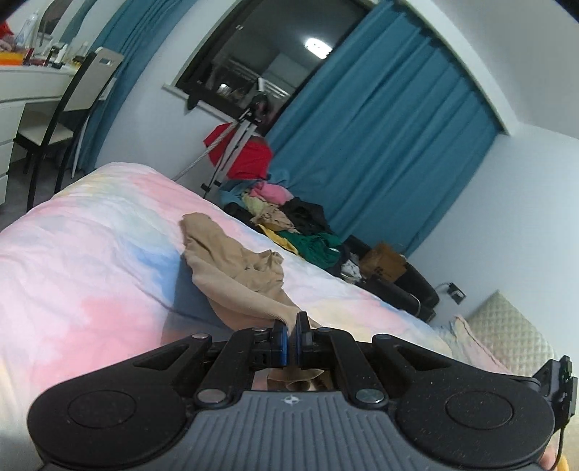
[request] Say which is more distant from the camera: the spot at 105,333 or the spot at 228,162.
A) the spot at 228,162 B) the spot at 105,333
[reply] A) the spot at 228,162
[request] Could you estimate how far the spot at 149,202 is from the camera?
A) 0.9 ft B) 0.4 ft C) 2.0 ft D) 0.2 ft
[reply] C) 2.0 ft
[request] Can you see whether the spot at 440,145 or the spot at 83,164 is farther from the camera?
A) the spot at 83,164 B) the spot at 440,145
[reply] B) the spot at 440,145
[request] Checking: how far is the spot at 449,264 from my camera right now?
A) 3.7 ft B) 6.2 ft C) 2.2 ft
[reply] B) 6.2 ft
